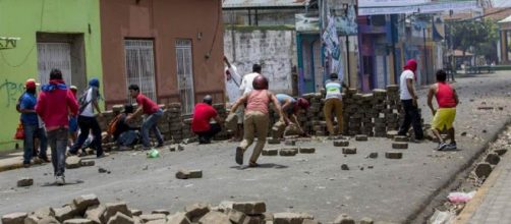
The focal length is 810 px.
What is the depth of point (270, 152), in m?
14.078
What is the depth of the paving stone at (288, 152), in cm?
1387.9
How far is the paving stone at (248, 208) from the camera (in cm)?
743.8
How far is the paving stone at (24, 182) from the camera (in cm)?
1168.0
